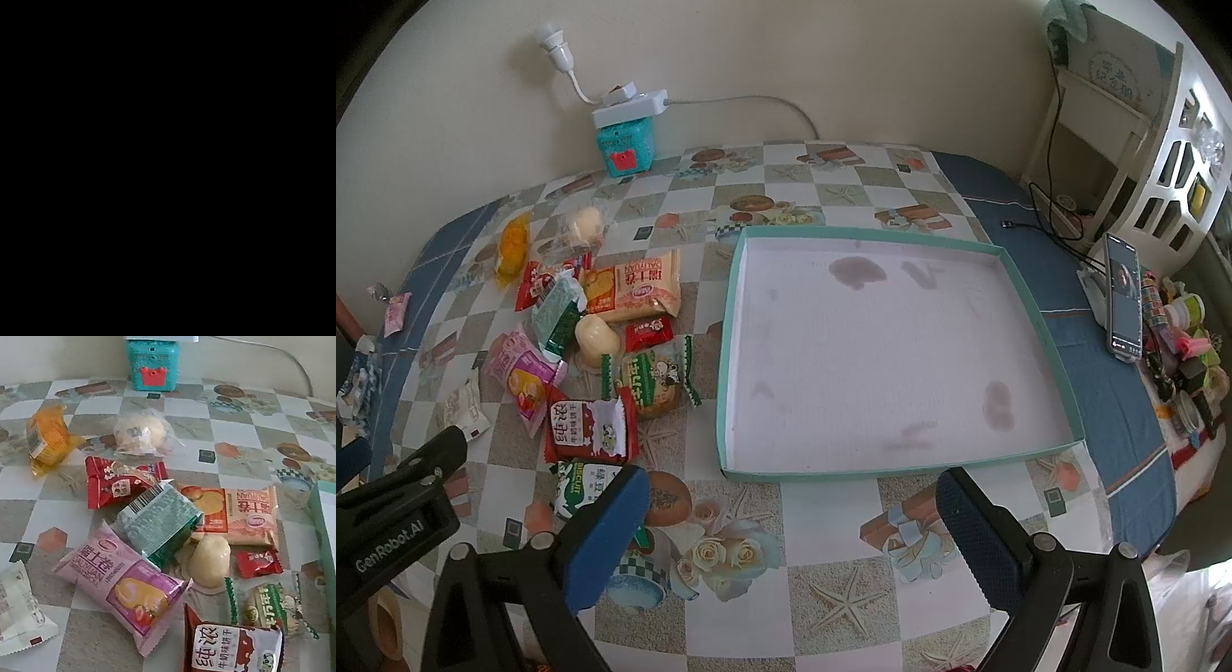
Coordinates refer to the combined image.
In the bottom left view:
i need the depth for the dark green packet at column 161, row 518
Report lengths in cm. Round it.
27 centimetres or so.
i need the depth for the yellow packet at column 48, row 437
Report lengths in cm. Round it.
35 centimetres or so.
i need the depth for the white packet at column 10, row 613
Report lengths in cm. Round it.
21 centimetres or so.
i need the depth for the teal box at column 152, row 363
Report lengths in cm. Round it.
47 centimetres or so.
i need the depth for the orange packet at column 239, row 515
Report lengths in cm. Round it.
29 centimetres or so.
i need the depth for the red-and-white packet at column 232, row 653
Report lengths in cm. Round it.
20 centimetres or so.
